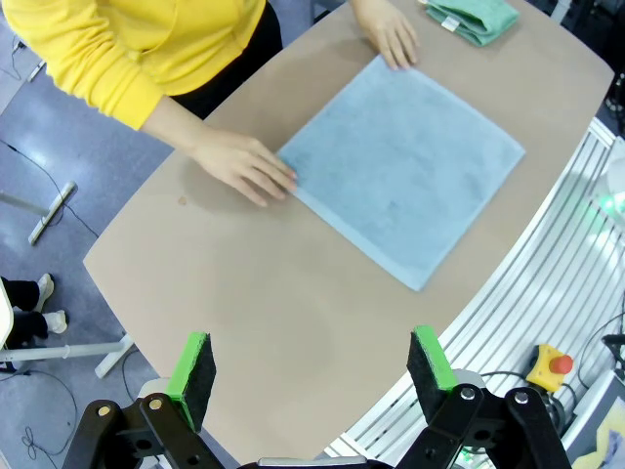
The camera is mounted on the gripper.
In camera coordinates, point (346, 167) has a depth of 609 mm.
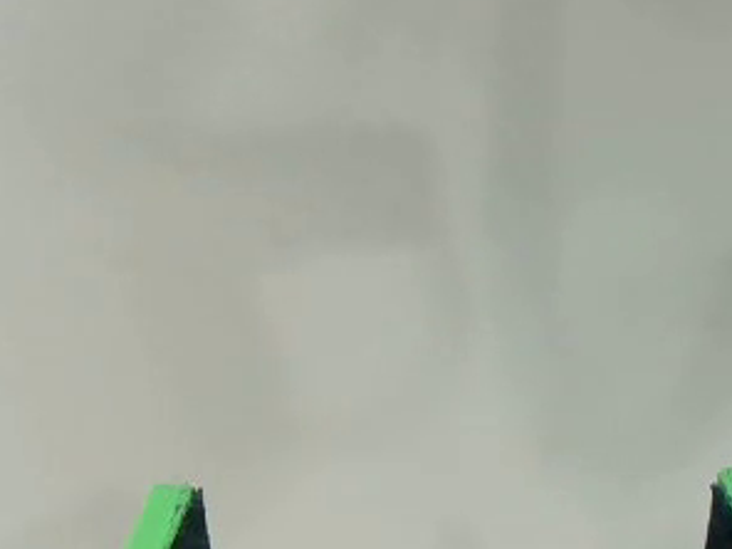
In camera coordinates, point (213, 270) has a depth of 260 mm.
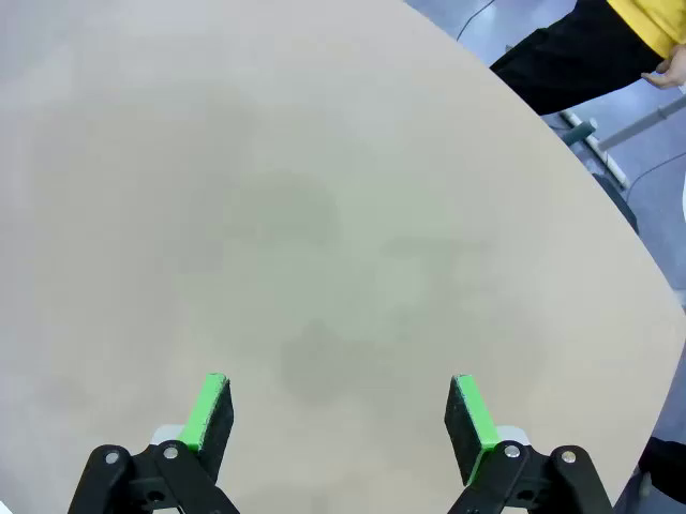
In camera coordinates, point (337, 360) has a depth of 260 mm.
